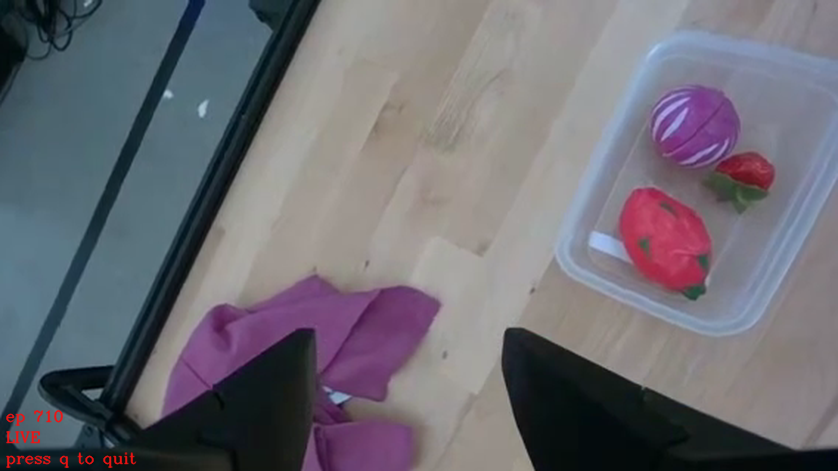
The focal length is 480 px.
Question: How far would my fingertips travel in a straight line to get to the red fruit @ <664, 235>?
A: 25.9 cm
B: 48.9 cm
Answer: A

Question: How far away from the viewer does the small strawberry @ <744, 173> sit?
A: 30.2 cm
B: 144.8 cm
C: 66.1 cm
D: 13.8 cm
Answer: A

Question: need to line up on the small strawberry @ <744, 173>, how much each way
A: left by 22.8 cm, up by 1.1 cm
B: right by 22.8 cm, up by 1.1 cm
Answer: B

